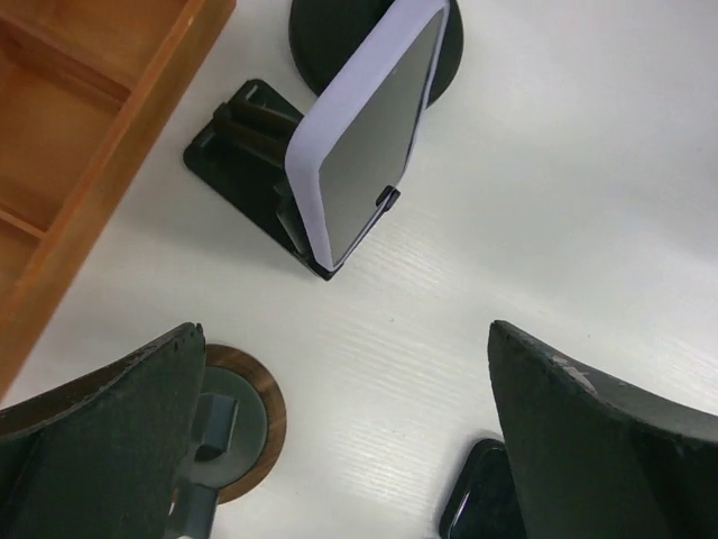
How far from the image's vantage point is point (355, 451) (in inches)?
11.87

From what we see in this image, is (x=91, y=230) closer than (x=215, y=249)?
Yes

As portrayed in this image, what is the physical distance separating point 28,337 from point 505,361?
25.0 centimetres

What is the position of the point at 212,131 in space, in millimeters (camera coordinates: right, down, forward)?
(-82, -77, 270)

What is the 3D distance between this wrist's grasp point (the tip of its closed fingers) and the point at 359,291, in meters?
0.157

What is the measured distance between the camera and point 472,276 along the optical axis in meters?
0.322

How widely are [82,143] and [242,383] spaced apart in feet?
0.543

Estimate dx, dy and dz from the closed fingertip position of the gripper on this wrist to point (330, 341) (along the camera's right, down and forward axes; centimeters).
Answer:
(-1.3, 2.6, 15.2)

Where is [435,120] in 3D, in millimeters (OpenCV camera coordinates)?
(50, -98, 321)

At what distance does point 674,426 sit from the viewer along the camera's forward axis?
72 mm

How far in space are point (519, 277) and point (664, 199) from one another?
130mm

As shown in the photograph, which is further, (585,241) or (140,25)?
(585,241)

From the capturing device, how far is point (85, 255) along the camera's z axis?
272 mm

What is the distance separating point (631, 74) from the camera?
352 millimetres

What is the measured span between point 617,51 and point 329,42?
8.40 inches

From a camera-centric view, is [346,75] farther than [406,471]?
No

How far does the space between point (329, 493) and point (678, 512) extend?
0.264 m

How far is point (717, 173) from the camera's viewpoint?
0.364 m

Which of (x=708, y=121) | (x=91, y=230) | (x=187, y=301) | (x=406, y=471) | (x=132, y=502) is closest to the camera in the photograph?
(x=132, y=502)

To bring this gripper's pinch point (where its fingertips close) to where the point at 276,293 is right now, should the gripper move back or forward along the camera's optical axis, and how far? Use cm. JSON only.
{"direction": "forward", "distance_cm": 14.7}

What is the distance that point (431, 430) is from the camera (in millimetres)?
312

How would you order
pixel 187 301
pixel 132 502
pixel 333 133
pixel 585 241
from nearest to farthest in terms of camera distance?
pixel 132 502 → pixel 333 133 → pixel 187 301 → pixel 585 241

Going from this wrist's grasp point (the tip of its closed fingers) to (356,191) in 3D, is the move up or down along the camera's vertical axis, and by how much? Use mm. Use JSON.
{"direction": "up", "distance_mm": 52}

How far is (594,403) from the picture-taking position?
0.085m

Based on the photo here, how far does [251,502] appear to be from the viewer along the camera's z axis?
0.944 feet

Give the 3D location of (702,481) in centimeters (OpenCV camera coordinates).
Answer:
(4.1, 2.5, 5.8)

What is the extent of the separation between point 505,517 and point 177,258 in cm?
26.1
